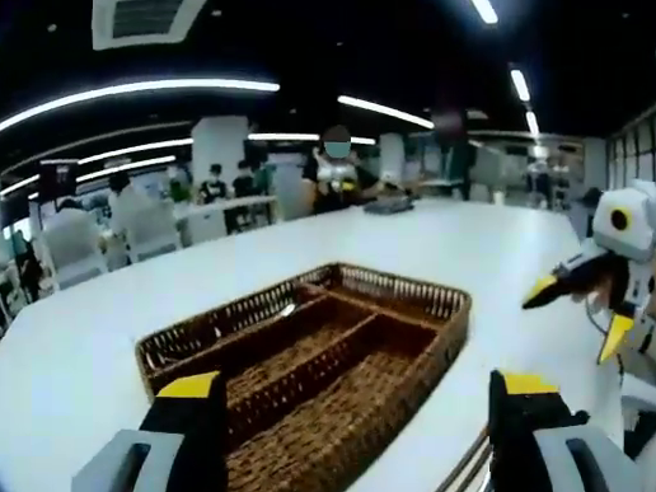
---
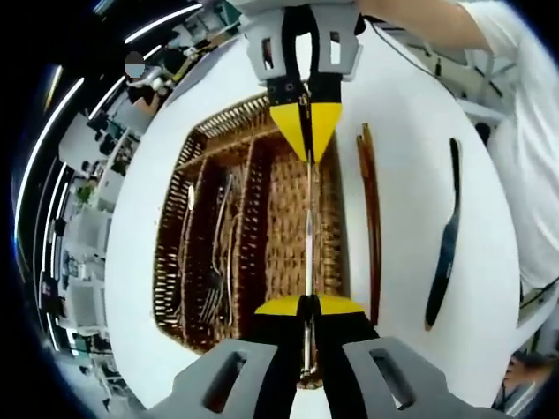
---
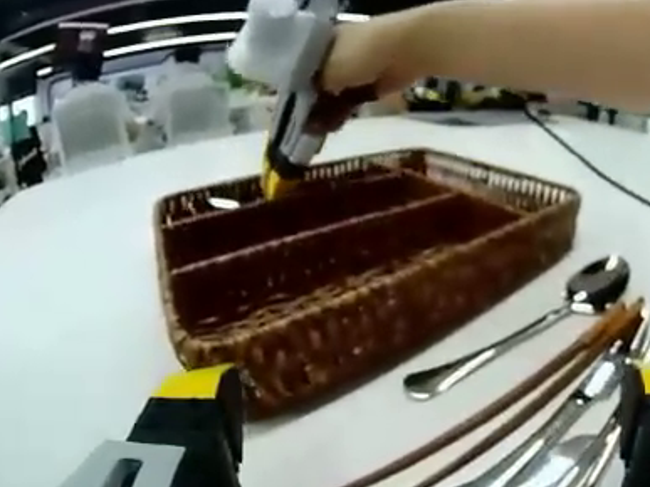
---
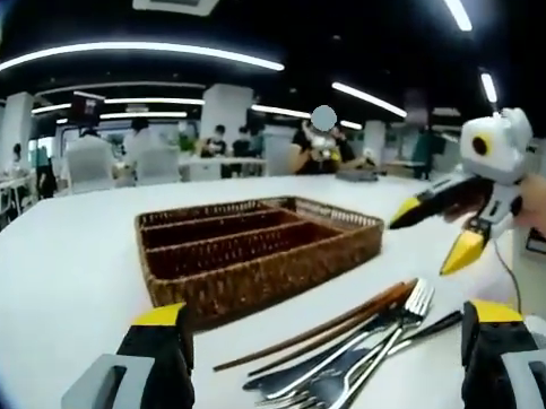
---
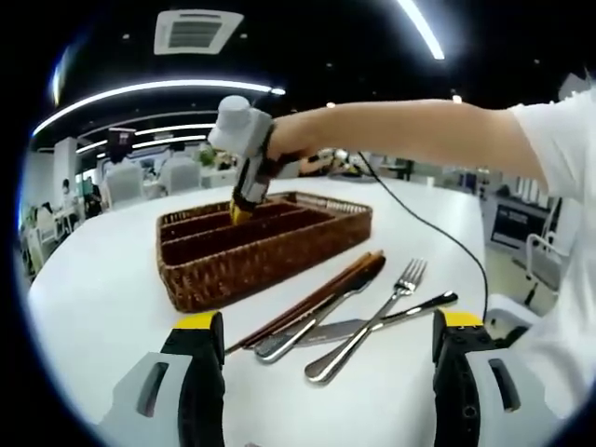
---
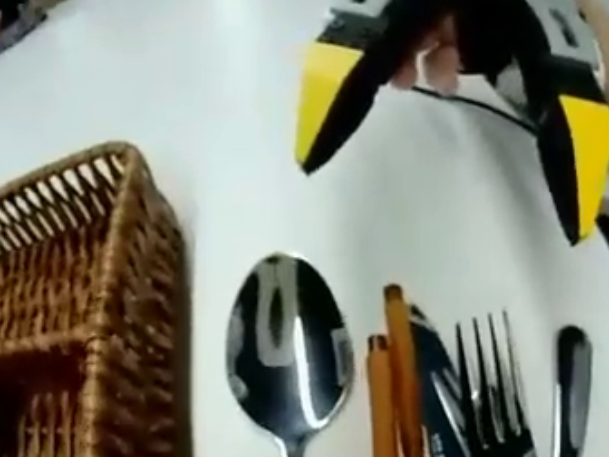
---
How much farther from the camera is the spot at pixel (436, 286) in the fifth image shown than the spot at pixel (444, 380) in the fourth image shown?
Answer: 99 millimeters
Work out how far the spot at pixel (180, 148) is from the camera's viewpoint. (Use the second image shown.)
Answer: 406 millimeters
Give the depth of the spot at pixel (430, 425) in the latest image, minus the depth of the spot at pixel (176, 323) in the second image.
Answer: -100 millimeters
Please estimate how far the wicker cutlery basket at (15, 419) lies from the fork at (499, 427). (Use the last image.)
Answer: 201 millimeters
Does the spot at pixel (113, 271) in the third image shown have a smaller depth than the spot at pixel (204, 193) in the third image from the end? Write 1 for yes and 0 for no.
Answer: 1
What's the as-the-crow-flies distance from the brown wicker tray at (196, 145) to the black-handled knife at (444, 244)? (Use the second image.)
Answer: 398 millimeters
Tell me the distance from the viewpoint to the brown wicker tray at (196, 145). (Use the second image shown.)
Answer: 314 millimeters
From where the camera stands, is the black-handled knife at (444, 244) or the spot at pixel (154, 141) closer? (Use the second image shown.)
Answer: the black-handled knife at (444, 244)
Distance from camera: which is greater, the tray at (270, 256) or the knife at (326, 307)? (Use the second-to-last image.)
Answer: the tray
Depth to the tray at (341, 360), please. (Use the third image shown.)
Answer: 183 millimeters
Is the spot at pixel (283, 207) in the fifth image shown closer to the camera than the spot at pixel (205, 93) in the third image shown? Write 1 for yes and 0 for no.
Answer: 1
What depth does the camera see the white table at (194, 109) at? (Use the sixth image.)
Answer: 258 millimeters
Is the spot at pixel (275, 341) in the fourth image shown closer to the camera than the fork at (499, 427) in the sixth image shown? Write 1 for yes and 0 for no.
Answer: 0
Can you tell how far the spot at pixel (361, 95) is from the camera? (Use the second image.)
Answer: 228 millimeters
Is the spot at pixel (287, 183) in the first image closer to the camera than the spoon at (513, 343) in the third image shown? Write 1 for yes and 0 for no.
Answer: 0
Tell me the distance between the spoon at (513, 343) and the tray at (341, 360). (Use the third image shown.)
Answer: 105 millimeters
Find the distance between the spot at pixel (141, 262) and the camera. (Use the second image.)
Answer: 329 millimeters
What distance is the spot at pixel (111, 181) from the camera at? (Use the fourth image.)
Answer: 1834 millimeters
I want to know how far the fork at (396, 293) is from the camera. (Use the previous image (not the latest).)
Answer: 195 millimeters
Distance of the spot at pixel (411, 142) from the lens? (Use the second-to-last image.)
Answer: 197 millimeters
